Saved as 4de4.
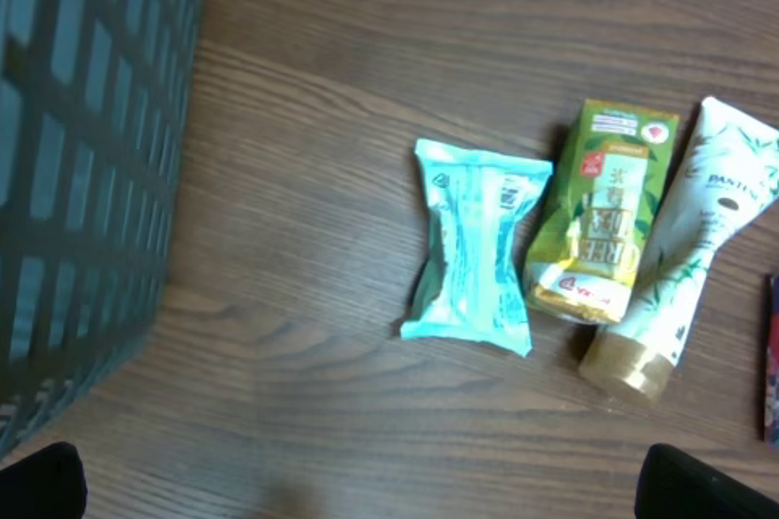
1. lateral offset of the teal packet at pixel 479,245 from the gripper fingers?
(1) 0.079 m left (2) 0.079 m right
(2)
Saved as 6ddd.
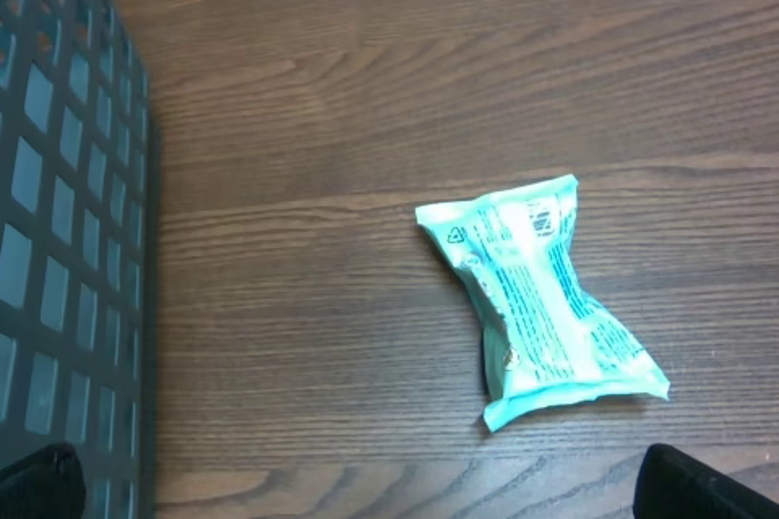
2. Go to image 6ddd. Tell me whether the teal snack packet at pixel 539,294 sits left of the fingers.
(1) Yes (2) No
(2)
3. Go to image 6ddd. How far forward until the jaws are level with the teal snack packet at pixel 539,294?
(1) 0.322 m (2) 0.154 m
(2)
